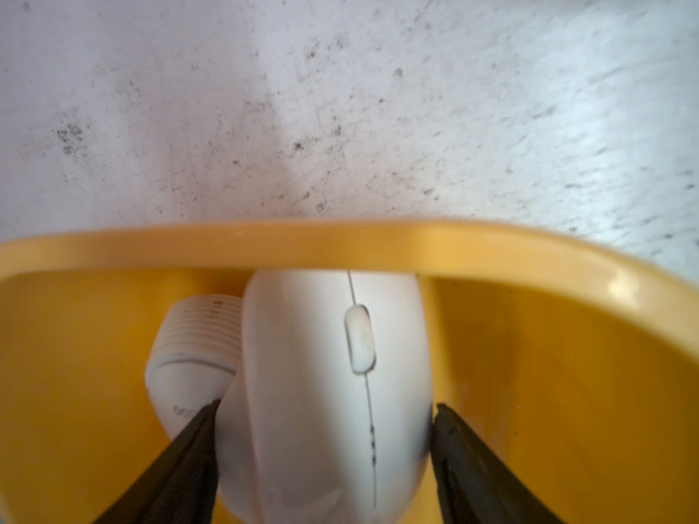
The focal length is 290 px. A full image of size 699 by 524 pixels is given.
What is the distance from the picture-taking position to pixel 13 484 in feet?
0.29

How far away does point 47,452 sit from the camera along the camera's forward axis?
3.77 inches

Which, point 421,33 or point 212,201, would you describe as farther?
point 212,201

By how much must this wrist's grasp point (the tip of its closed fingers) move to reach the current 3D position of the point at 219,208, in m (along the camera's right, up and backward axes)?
(-0.043, 0.068, -0.013)

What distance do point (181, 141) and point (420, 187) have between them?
0.287 feet

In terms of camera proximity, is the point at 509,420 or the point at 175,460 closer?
the point at 175,460

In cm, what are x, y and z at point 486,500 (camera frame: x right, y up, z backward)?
(2.9, -4.7, -6.5)

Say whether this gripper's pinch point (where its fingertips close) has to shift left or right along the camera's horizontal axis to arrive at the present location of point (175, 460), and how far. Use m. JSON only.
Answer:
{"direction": "left", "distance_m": 0.035}

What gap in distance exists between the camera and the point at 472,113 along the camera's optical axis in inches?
3.44

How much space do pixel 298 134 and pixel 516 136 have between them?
0.215ft

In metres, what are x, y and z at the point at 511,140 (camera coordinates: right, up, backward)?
(0.046, 0.033, -0.088)

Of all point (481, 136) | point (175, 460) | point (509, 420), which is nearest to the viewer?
point (175, 460)

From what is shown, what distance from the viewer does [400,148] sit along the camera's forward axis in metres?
0.09

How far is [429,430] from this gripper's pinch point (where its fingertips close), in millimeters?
32

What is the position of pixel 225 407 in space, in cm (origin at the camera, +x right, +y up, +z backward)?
(-3.5, -3.8, -8.0)

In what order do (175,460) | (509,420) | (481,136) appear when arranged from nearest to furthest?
(175,460), (481,136), (509,420)

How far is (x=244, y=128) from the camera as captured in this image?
0.10m

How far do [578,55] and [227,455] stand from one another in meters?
0.14

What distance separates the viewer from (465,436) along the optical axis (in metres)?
0.08

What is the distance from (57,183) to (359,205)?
0.13 m

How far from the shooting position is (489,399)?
0.360 ft

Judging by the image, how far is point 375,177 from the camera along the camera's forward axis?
0.10 meters

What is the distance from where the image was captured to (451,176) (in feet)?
0.31

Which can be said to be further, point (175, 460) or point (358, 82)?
point (358, 82)

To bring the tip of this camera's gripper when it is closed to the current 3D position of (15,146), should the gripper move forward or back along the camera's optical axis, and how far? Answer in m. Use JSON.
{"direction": "forward", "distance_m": 0.021}

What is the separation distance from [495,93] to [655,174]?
0.05 metres

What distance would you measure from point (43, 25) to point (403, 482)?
0.19m
